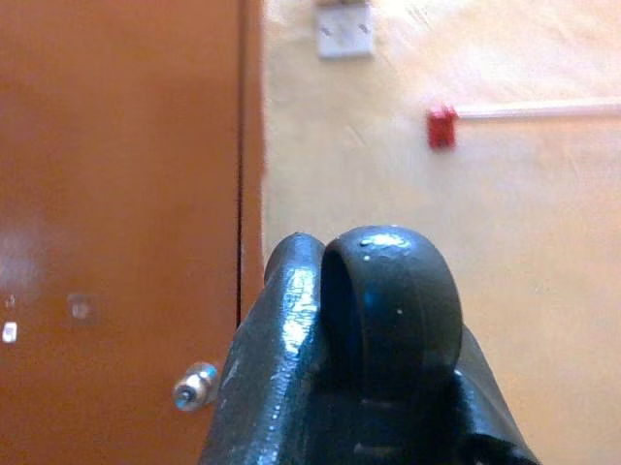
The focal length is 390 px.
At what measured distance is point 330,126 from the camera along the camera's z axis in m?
0.565

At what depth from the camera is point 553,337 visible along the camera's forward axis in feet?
1.651

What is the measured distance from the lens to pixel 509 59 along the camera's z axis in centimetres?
54.0

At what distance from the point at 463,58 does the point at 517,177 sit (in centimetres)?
18.1

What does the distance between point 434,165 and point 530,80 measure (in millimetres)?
172

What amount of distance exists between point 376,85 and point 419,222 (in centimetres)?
20.2

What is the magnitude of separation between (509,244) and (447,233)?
0.080m

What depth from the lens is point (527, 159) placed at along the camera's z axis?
526mm

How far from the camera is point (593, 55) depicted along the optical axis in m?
0.528

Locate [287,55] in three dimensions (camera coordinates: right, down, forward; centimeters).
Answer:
(-3.7, -25.2, 58.5)

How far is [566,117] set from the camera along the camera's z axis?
1.725ft

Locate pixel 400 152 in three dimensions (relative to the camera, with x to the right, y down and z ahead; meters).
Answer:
(0.121, -0.101, 0.545)

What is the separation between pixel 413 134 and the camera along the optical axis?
1.789 ft

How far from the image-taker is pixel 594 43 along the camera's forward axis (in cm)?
52.9

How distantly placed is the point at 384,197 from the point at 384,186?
1.5 centimetres

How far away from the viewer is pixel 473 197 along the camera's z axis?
52.8cm

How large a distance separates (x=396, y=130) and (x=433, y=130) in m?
0.049

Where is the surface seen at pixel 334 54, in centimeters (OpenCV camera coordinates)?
(3.1, -24.8, 57.2)
